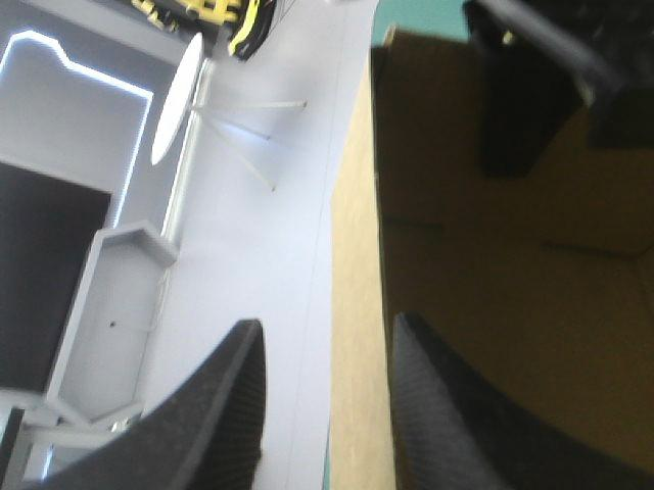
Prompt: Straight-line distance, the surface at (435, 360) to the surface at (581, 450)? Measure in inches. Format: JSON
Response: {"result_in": 1.2}

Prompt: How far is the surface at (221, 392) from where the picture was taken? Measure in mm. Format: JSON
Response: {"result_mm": 84}

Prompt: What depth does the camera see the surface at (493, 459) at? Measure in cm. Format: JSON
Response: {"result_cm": 6.3}

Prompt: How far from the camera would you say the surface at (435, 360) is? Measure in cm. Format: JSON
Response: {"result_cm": 9.2}

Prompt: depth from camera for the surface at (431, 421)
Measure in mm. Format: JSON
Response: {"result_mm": 85}

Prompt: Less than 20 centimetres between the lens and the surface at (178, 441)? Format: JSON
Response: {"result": true}

